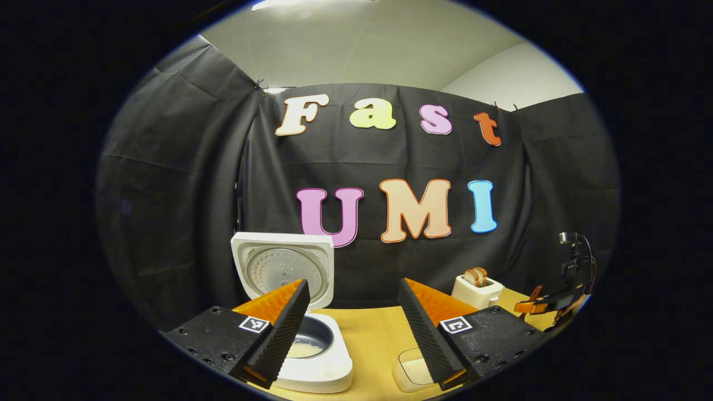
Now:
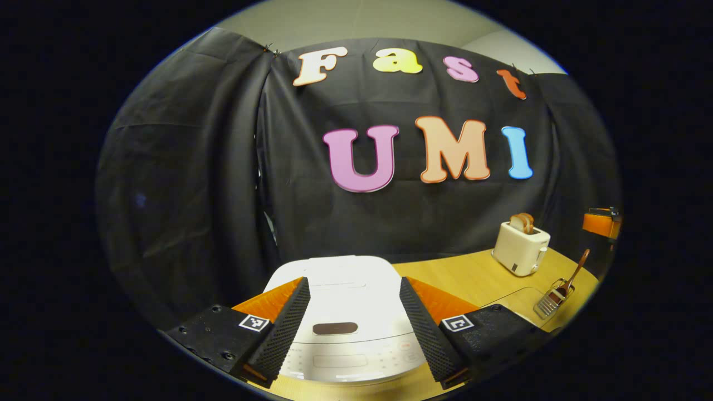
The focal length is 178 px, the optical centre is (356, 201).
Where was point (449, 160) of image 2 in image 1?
[409, 221]
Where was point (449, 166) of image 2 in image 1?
[409, 227]
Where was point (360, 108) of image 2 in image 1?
[331, 168]
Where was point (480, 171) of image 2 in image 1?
[441, 230]
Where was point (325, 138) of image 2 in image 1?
[298, 195]
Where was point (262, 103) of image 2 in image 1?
[245, 151]
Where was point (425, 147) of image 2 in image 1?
[387, 210]
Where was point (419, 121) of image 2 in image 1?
[383, 184]
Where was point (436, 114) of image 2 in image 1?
[401, 175]
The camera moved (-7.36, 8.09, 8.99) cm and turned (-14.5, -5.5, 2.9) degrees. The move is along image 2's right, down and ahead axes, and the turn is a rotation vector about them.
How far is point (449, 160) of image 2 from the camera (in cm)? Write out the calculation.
Same point in image 1: (409, 221)
Lens distortion: too large to triangulate
Estimated depth: about 66.1 cm
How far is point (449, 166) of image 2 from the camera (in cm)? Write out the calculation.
Same point in image 1: (409, 227)
Lens distortion: too large to triangulate
Estimated depth: about 66.7 cm
